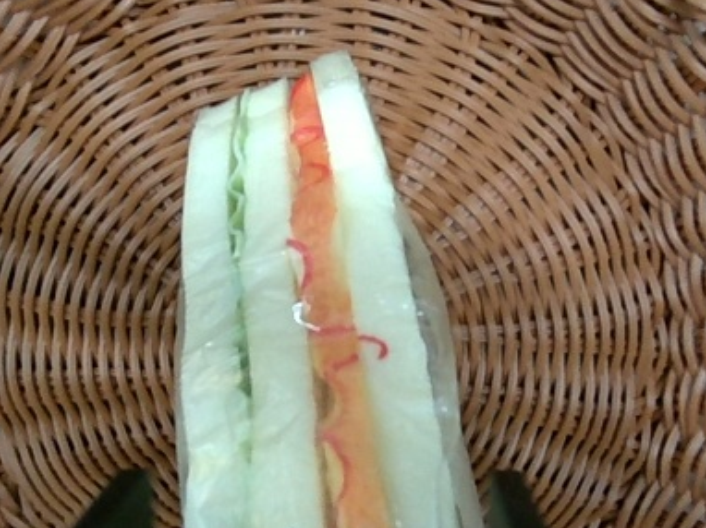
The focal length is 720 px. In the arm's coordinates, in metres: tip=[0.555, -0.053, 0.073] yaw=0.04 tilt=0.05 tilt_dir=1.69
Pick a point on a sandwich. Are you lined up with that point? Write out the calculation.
Sandwich: at (318, 423)
Spot straight below the gripper: (325, 495)
Error right in the image ≈ 0.002 m
Error up in the image ≈ 0.028 m
Image right, in the arm's axes = (cos(yaw), sin(yaw)) = (cos(0.04), sin(0.04)) = (0.999, 0.040)
Image up, in the arm's axes = (-sin(yaw), cos(yaw)) = (-0.040, 0.999)
Move = error right × image right + error up × image up = 0.002 × (0.999, 0.040) + 0.028 × (-0.040, 0.999) = (0.001, 0.028) m
Goal = tip + move = (0.555, -0.053) + (0.001, 0.028) = (0.556, -0.025) m
Length of the move = √(0.001² + 0.028²) = 0.028 m
Lined up (within 0.02 m)? 0.028 ≥ 0.02, so no
